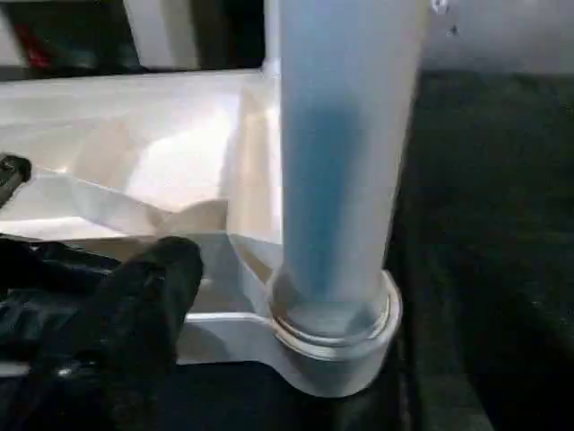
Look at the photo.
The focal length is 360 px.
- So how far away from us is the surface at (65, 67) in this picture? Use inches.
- 28 inches
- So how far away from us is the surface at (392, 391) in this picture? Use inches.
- 7 inches
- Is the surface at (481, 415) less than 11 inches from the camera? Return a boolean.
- True
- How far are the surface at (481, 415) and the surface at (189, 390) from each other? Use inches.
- 5 inches
